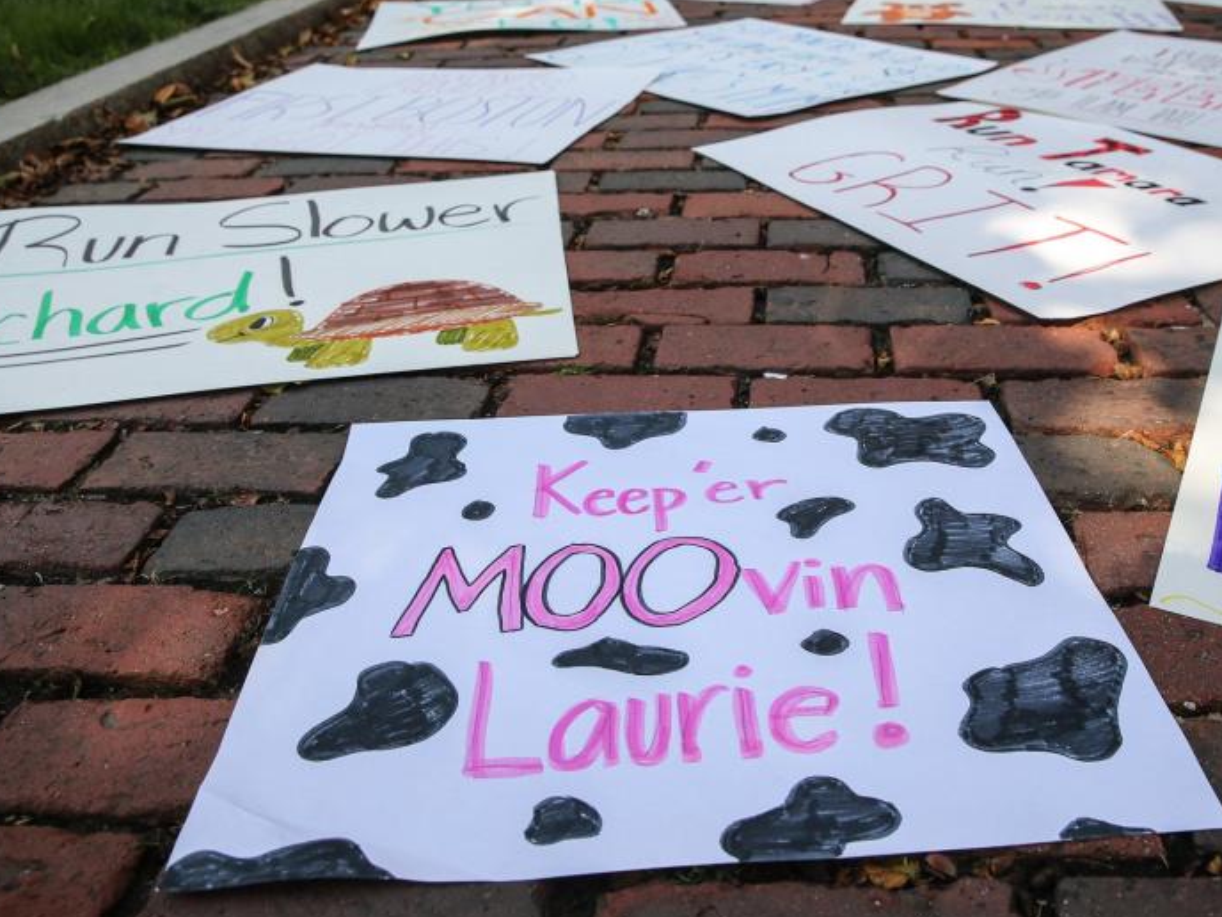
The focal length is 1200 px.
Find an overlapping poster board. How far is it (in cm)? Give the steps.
Position in the image: (684, 653)
Edge pixels: (249, 679), (1119, 635)
Span in the image = sqrt((1119 - 249)^2 + (679 - 635)^2) = 871 px
Actual span: about 55.0 cm
Distance = focal length * actual span / span in the image = 1200 * 55.0 / 871 = 75.8 cm
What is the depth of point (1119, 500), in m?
0.903
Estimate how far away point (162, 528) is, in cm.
90.1
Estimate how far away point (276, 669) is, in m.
0.766
